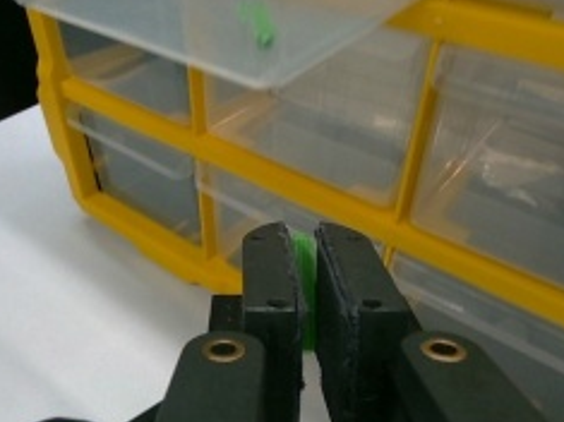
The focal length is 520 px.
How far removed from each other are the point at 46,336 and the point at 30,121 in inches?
11.64

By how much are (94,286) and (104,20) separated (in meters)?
0.244

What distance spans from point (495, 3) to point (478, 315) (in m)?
0.124

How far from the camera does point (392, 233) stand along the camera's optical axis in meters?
0.234

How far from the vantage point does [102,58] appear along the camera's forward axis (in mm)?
313

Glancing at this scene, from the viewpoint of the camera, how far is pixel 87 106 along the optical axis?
0.333m

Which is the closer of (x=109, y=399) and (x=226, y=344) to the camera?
(x=226, y=344)

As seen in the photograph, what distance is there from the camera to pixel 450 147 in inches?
8.01

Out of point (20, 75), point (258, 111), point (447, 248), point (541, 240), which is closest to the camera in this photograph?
point (541, 240)

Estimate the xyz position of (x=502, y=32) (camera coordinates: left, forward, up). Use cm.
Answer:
(-6.9, 16.8, 5.6)

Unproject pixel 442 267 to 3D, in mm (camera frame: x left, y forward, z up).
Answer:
(-69, 227, -25)

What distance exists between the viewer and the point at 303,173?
25.8 centimetres

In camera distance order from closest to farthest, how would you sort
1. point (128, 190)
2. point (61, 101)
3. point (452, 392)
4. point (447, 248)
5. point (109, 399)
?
point (452, 392) < point (447, 248) < point (109, 399) < point (61, 101) < point (128, 190)

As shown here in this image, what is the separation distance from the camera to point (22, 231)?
400 mm

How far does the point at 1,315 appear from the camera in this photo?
334 mm

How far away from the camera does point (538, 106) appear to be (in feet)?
0.561

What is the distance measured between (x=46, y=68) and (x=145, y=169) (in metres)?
0.089

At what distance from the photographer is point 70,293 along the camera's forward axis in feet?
1.154

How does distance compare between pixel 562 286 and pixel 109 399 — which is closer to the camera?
pixel 562 286

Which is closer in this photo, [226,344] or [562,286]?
[226,344]

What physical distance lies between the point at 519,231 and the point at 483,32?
77 mm

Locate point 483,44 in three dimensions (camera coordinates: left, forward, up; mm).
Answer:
(-65, 173, 53)

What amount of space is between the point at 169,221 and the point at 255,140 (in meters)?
0.123
